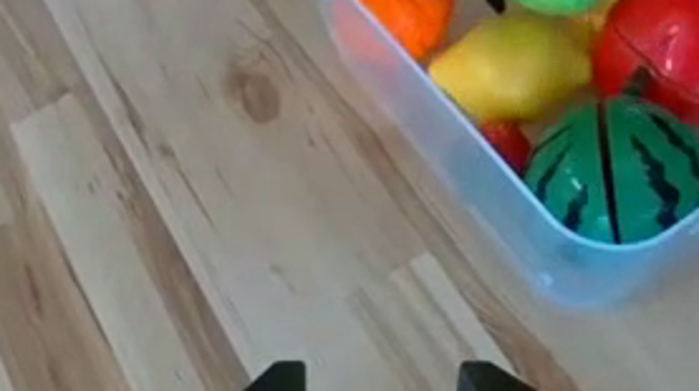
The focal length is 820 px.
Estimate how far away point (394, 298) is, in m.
0.323
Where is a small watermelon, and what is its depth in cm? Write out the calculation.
Pixel: (614, 177)
Edge pixels: (576, 111), (665, 230)
Size in pixels = sqrt((665 - 576)^2 + (230 - 111)^2) = 149 px
True size ≈ 5.1 cm
Distance from the camera = focal length * true size / size in pixels = 820 * 5.1 / 149 = 28.1 cm
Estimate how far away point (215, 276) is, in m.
0.339
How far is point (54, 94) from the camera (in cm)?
39.2
